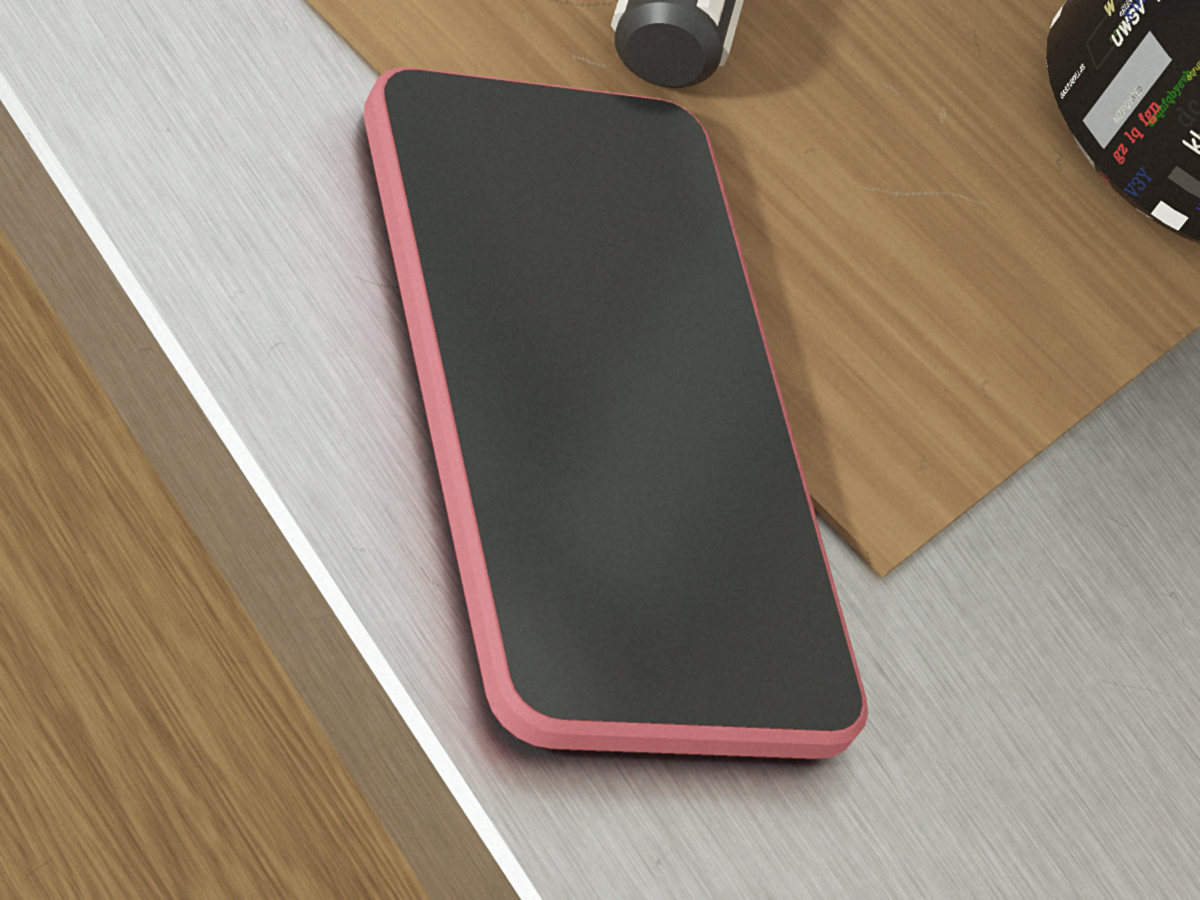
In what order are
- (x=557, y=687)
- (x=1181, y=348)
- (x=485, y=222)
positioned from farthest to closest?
(x=1181, y=348), (x=485, y=222), (x=557, y=687)

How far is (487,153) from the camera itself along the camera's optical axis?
72.4 centimetres

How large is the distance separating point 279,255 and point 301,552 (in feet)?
0.227

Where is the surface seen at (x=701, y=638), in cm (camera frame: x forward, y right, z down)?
(67.0, 1.9, 3.5)

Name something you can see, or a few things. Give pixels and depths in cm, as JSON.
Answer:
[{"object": "phone", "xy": [608, 424], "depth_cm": 69.3}]

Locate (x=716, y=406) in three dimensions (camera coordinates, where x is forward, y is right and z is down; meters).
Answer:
(0.707, 0.023, -0.009)

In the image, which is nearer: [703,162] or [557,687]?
[557,687]

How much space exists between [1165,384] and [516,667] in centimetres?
19.7

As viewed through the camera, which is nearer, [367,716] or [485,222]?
[367,716]

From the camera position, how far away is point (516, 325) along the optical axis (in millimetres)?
699

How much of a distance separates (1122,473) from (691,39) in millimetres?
128

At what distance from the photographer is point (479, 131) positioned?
72.7 cm

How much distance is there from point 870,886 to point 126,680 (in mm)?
1135

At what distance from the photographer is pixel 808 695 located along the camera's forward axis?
2.206 ft

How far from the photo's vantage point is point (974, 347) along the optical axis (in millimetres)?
759

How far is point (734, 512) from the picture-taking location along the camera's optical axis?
692mm

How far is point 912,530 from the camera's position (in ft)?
2.363

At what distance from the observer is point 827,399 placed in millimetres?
733
